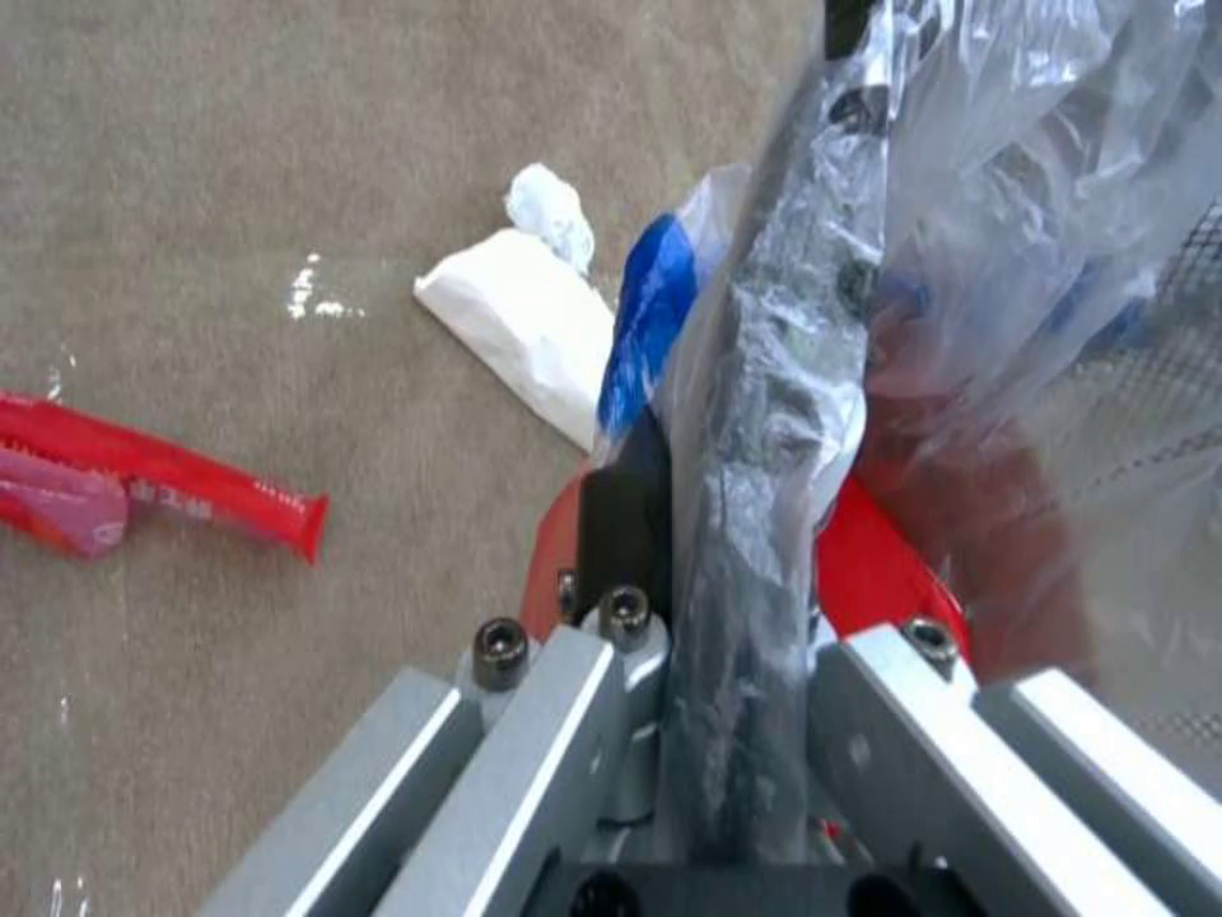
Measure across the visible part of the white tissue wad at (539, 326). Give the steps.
Actual size ≈ 10.6 cm
Edges: (495, 373), (583, 281)
Size in the image = √((583 − 495)² + (373 − 281)²) = 127 px
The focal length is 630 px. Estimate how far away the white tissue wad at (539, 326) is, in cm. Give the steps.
Distance from the camera = focal length × actual size ÷ size in the image = 630 × 10.6 ÷ 127 = 52.6 cm
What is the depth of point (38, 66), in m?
0.423
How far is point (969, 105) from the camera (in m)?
0.138
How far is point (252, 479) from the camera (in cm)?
38.1
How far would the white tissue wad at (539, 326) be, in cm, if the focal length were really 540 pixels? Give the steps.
Distance from the camera = focal length × actual size ÷ size in the image = 540 × 10.6 ÷ 127 = 45.1 cm
